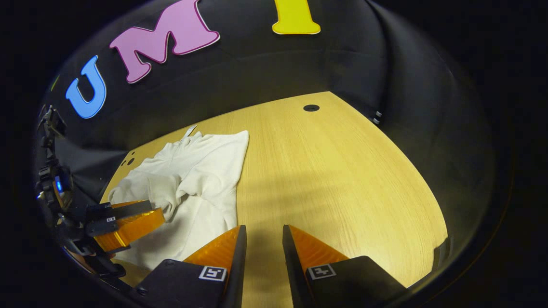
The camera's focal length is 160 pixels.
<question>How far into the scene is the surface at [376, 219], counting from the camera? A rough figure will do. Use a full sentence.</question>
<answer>Relative to the camera, the surface at [376, 219] sits at a depth of 19 cm.</answer>
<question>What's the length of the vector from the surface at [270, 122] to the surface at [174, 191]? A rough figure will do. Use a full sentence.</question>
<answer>The actual distance between the surface at [270, 122] and the surface at [174, 191] is close to 36 cm.</answer>
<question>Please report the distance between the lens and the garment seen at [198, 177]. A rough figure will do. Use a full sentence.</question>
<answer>The garment seen at [198, 177] is at a depth of 30 cm.</answer>
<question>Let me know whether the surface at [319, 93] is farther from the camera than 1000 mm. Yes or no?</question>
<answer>No</answer>
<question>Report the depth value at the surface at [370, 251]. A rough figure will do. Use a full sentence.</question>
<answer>The surface at [370, 251] has a depth from the camera of 15 cm.</answer>
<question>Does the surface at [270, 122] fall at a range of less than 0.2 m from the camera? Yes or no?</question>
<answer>No</answer>
